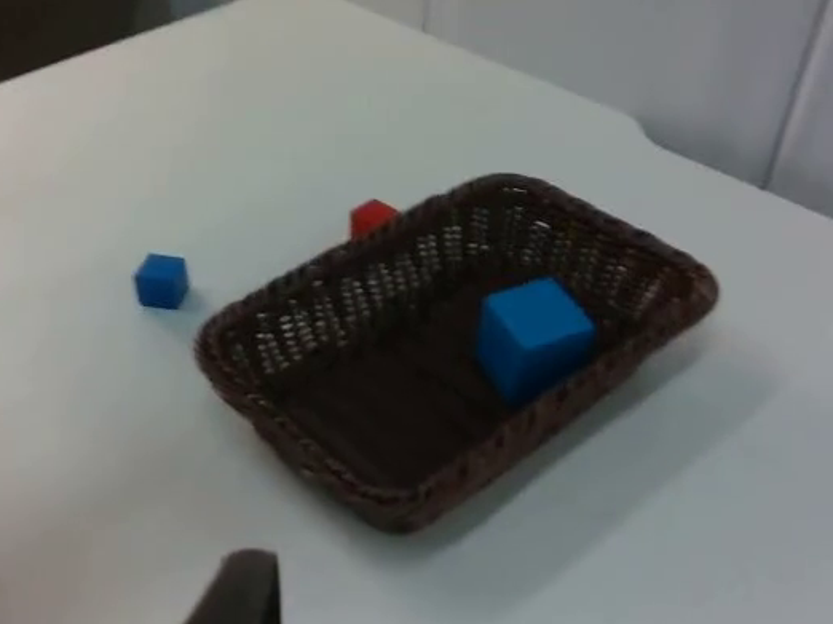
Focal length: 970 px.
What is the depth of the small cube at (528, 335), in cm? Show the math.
Physical size ≈ 7.0 cm
Endpoints: (483, 366), (577, 303)
Size in pixels = sqrt((577 - 483)^2 + (366 - 303)^2) = 113 px
Distance from the camera = focal length * physical size / size in pixels = 970 * 7.0 / 113 = 60.1 cm
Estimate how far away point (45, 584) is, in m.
0.523
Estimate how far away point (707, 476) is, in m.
0.572
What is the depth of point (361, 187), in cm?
82.2
